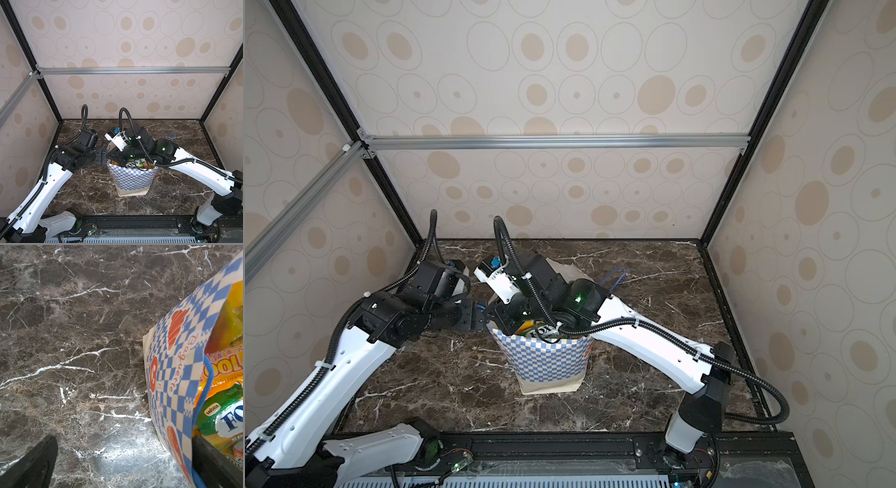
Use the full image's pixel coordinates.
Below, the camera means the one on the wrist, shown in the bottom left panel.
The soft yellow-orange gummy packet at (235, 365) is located 18.6 centimetres from the end effector's fingertips.
